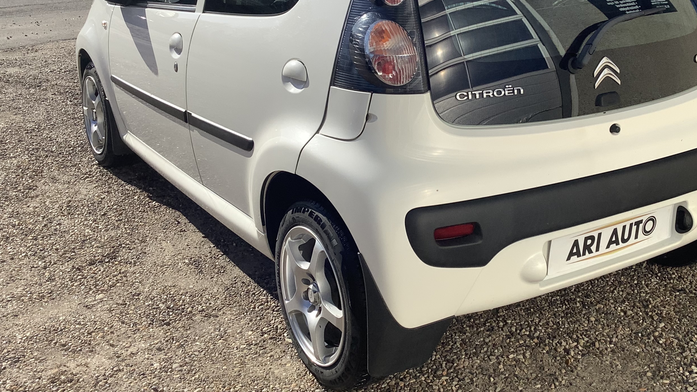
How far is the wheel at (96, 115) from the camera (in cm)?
413.1
